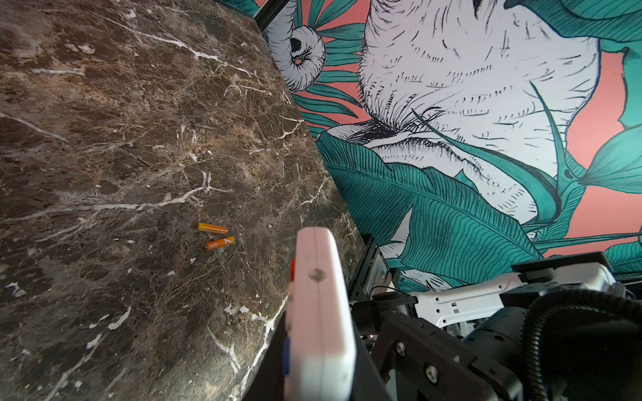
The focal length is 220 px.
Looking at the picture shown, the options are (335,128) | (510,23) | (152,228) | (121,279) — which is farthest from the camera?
(335,128)

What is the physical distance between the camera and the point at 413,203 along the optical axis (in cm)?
68.0

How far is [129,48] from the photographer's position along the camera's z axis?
0.324 m

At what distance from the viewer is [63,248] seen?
0.208 m

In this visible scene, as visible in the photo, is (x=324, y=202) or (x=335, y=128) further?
(x=335, y=128)

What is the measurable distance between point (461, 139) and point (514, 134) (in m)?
0.105

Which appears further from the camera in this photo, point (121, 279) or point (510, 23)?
point (510, 23)

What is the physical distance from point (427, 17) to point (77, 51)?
65.9cm

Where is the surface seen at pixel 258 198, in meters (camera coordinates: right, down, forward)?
(-0.104, 0.009, 0.420)

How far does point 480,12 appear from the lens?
493mm

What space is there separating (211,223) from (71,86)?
0.212 metres

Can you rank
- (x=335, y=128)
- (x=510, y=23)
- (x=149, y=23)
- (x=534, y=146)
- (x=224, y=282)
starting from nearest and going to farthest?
(x=224, y=282) → (x=149, y=23) → (x=510, y=23) → (x=534, y=146) → (x=335, y=128)

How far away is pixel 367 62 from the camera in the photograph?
0.621 metres

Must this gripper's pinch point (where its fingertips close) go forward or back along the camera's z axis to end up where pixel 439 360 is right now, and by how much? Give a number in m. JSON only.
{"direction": "forward", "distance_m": 0.032}

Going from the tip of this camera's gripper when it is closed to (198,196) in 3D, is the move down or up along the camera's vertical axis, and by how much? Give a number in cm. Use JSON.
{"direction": "up", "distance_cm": 4.7}

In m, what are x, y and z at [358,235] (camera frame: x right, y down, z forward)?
(0.135, 0.119, 0.691)

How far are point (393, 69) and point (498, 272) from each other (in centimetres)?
60.9

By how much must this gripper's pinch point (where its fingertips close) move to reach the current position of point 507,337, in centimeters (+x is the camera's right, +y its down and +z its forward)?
(14.7, 5.1, 7.6)

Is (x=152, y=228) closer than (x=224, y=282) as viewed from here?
Yes

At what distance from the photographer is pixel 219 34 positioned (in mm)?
495

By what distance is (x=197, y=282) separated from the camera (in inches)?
11.33

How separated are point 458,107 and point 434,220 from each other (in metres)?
0.295

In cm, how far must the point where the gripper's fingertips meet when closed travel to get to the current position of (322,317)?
3.7

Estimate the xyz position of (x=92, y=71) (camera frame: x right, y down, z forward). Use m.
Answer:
(-0.272, -0.140, 0.276)

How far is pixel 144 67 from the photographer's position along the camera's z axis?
331 mm

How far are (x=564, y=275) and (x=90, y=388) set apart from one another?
60.5 cm

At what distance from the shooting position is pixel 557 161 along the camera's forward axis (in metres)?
0.511
